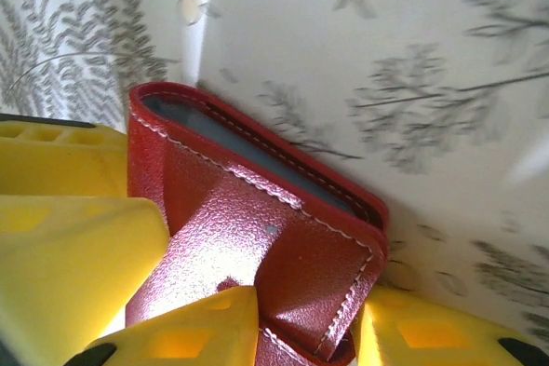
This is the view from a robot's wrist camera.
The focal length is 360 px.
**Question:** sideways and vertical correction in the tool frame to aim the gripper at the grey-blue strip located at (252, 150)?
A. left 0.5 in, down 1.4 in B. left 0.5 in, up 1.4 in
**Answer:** B

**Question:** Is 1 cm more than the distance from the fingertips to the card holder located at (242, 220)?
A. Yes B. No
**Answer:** B

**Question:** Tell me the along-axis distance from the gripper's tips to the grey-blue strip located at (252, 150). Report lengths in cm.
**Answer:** 1.6 cm

